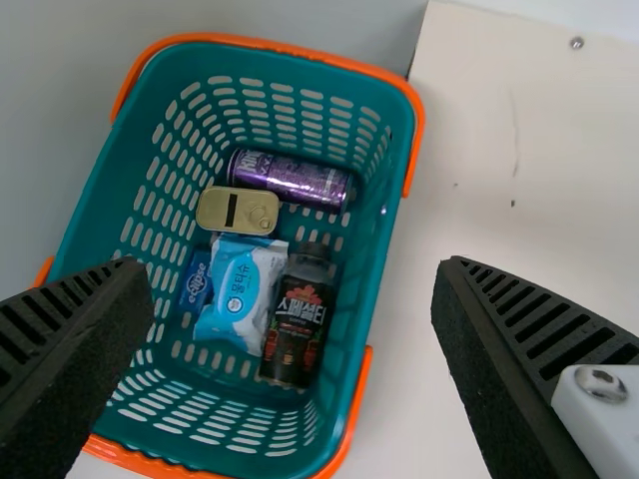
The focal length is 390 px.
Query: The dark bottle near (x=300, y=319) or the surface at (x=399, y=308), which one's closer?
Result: Of the surface at (x=399, y=308) and the dark bottle near (x=300, y=319), the one in front from the camera's view is the surface at (x=399, y=308).
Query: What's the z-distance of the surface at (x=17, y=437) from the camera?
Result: In camera coordinates, the surface at (x=17, y=437) has a depth of 6.1 centimetres.
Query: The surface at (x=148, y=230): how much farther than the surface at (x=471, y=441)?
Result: The depth gap between the surface at (x=471, y=441) and the farther surface at (x=148, y=230) is 8.2 centimetres.
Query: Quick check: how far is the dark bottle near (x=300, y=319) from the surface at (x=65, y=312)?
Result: The actual distance between the dark bottle near (x=300, y=319) and the surface at (x=65, y=312) is close to 35.0 centimetres.
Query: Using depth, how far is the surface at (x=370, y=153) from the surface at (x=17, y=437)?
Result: The 3D distance between the surface at (x=370, y=153) and the surface at (x=17, y=437) comes to 43.6 centimetres.
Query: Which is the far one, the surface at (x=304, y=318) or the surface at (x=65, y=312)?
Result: Given the surface at (x=304, y=318) and the surface at (x=65, y=312), the farther one from the lens is the surface at (x=304, y=318).
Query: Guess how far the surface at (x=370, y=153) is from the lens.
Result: From the lens, the surface at (x=370, y=153) is about 46.4 centimetres away.
